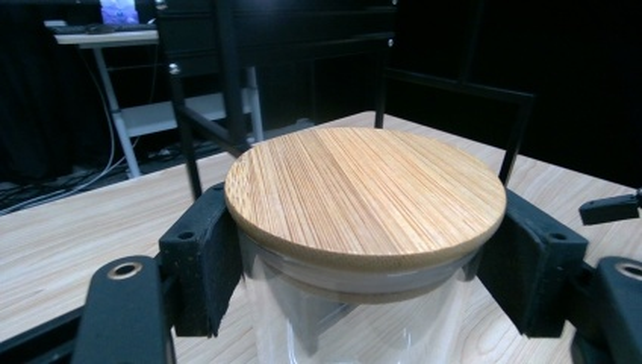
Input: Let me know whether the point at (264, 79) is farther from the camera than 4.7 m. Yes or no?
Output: no
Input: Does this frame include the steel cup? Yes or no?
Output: no
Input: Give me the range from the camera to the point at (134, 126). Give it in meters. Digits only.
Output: 1.64
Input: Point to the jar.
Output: (364, 319)
